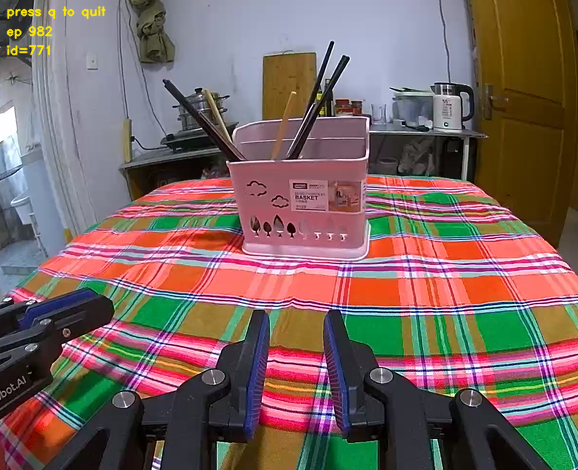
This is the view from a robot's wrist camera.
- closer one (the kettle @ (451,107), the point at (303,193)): point at (303,193)
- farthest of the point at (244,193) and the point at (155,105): point at (155,105)
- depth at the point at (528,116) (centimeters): 112
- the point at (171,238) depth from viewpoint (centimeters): 39
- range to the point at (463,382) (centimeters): 15
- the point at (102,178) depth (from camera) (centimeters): 127
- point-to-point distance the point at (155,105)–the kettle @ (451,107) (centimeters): 168
